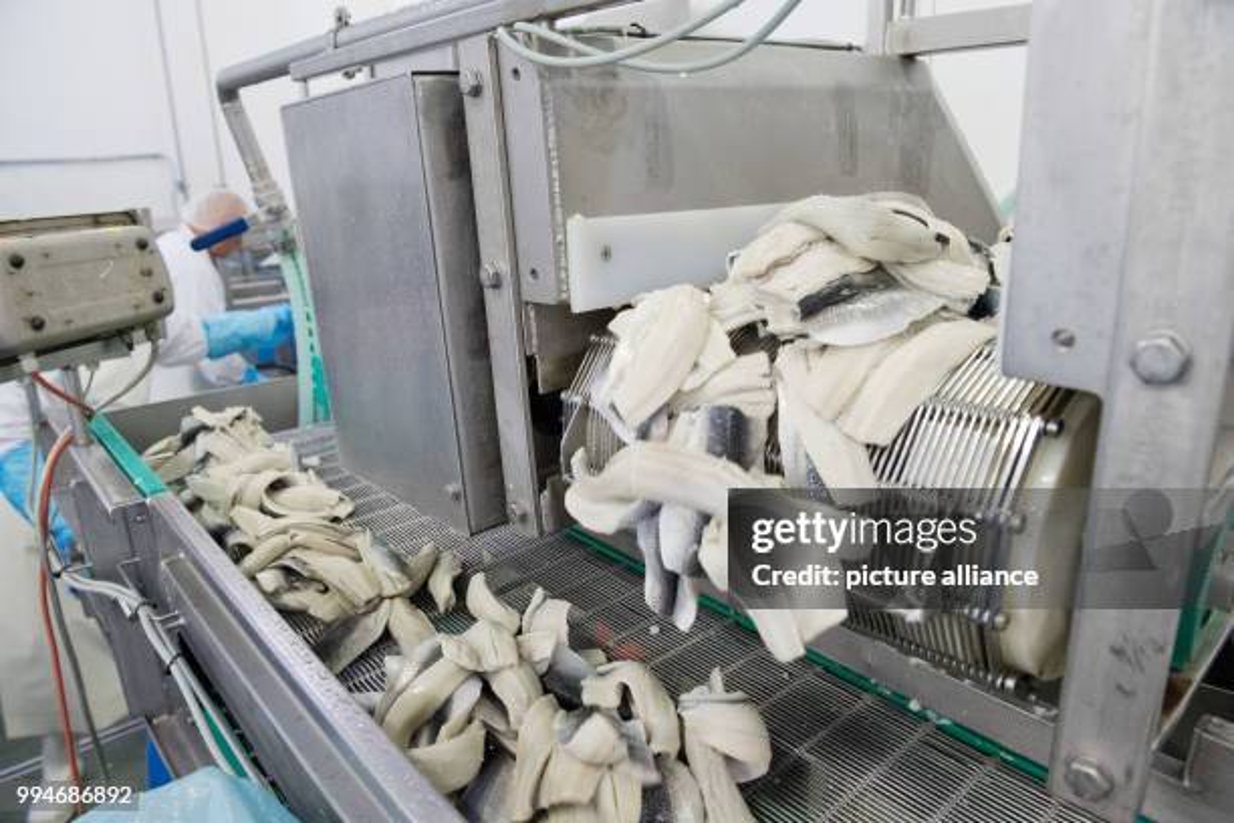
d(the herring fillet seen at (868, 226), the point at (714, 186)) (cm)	31
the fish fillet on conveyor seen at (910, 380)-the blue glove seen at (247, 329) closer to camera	fish fillet on conveyor
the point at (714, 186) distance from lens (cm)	126
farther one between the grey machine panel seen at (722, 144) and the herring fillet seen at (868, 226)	grey machine panel
